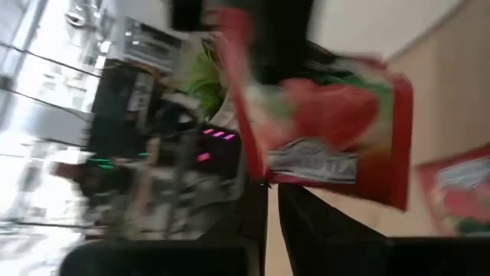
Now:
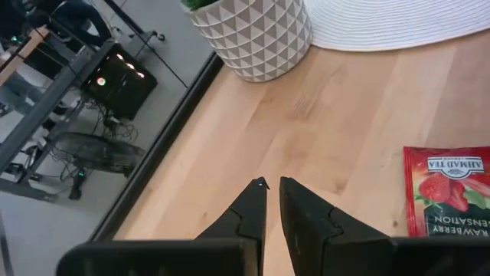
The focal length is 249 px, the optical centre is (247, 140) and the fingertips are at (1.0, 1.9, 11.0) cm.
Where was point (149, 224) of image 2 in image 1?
out of view
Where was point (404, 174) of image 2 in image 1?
[426, 192]
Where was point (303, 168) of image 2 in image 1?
[337, 201]
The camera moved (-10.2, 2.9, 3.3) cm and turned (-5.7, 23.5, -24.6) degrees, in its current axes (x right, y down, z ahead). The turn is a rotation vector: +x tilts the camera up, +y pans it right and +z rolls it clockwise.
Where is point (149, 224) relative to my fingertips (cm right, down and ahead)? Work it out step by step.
In image 1: out of view, so can't triangulate
Depth by eye ≈ 31.6 cm
Right of the camera = (x − centre x) × depth / focal length = (149 − 247) × 31.6 / 249 = -12.4 cm
Down from the camera = (y − centre y) × depth / focal length = (224 − 140) × 31.6 / 249 = 10.7 cm
From the fingertips = (right, down, depth) − fingertips = (-12.4, 10.7, 31.6) − (1.0, 1.9, 11.0) = (-13.4, 8.8, 20.6) cm
Between the fingers? no
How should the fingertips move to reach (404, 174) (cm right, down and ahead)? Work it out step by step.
In image 1: (426, 192)
Lens distortion: small
With the camera's turn undone = (426, 192) rotated by (5.7, -23.5, 24.6) degrees = (276, 199)
Shift in x = 276 − 404 = -128 px
Pixels from centre = 276 − 247 = 29 px
Depth = (focal length × move right − pixels from centre × move ahead) / shift = (249 × (-10.2) − 29 × 3.3) / (-128) = (-2539.8 − 95.7) / (-128) = -2635.5 / (-128) = 20.6 cm
Right of the camera ≈ 13.2 cm
Down from the camera ≈ 2.8 cm
From the fingertips = (right, down, depth) − fingertips = (13.2, 2.8, 20.6) − (1.0, 1.9, 11.0) = (12.2, 0.9, 9.6) cm
Between the fingers? no
